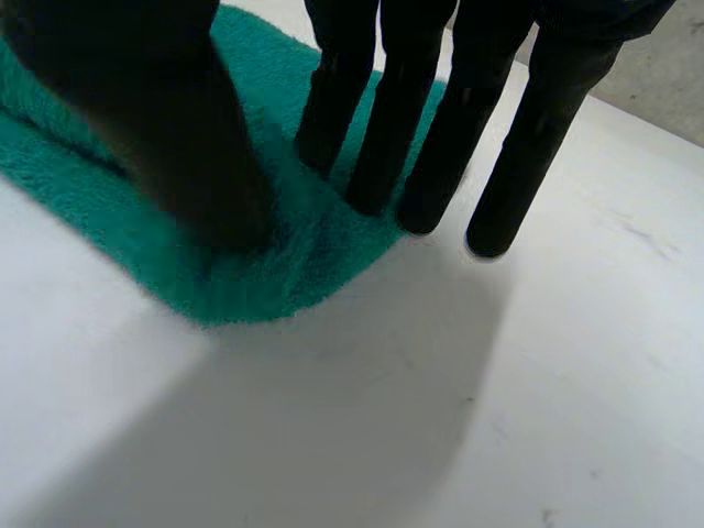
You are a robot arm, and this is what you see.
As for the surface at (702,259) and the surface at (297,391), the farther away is the surface at (702,259).
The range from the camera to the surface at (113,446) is ninety-two millimetres.
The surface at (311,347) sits one hundred twenty-five millimetres from the camera.
